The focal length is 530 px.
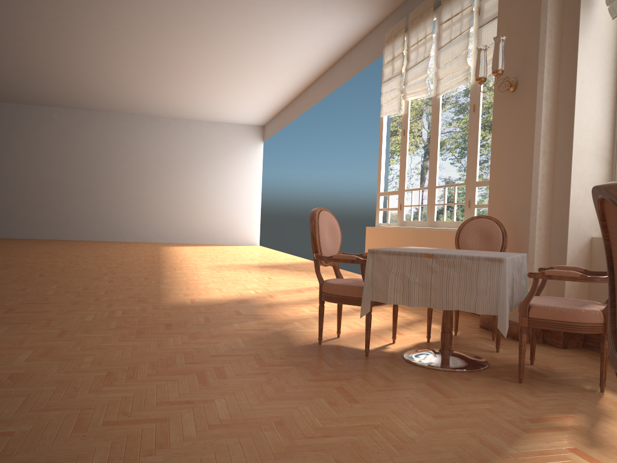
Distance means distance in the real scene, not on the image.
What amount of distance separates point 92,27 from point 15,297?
5.89 meters

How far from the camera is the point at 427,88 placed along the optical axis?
645 cm

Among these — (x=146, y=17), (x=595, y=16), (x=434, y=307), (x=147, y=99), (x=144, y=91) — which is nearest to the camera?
(x=434, y=307)

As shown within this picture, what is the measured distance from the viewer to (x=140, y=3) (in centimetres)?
802

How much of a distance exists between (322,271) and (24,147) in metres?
11.5

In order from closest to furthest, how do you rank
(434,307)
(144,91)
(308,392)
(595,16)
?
(308,392)
(434,307)
(595,16)
(144,91)

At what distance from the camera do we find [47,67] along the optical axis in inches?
464

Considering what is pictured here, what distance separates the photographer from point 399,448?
6.44 feet

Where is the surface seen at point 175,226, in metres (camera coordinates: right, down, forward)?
(-4.30, -0.35, 17.20)

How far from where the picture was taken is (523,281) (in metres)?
3.33

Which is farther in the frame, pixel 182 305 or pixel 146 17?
pixel 146 17

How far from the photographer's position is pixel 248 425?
2130 millimetres

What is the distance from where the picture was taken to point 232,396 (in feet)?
8.11

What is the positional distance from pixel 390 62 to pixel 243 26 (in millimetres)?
2707

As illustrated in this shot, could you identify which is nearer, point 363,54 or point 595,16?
point 595,16

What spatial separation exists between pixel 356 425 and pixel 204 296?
12.0 ft

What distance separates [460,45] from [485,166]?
4.68 feet

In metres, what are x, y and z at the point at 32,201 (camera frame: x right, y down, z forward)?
(-8.31, -1.11, 16.07)

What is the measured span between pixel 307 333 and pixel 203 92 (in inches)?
425

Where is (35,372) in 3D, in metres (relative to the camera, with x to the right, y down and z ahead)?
(-1.38, 0.68, 2.71)

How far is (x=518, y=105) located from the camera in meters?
4.09

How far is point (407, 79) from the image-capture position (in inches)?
275

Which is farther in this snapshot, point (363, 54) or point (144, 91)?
point (144, 91)
